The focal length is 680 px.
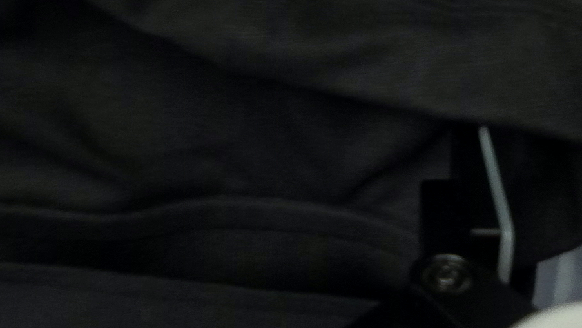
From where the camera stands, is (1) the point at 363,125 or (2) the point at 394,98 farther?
(1) the point at 363,125

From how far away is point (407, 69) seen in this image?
0.144 metres

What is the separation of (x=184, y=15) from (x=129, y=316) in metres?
0.071

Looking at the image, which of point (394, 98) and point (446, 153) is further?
point (446, 153)

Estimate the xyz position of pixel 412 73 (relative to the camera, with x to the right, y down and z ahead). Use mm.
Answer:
(26, -19, 144)

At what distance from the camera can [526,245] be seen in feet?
0.501

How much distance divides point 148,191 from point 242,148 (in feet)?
0.082

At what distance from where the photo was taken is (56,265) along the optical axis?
175mm

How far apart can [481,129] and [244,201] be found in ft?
0.214

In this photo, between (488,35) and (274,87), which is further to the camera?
(274,87)

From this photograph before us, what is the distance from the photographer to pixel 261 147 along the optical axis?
0.560 feet

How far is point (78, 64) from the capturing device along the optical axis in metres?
0.162

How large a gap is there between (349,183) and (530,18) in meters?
0.059

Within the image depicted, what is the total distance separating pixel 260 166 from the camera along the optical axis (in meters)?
0.172

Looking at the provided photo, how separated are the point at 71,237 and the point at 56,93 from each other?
0.035 metres

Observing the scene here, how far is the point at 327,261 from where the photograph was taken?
6.88 inches

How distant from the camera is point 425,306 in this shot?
10.1 cm

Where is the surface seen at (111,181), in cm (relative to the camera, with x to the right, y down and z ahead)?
(-4.2, 0.4, 17.2)

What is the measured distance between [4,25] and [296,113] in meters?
0.066

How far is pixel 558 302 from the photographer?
21.0cm

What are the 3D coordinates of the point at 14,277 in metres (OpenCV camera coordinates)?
(-0.062, 0.026, 0.167)
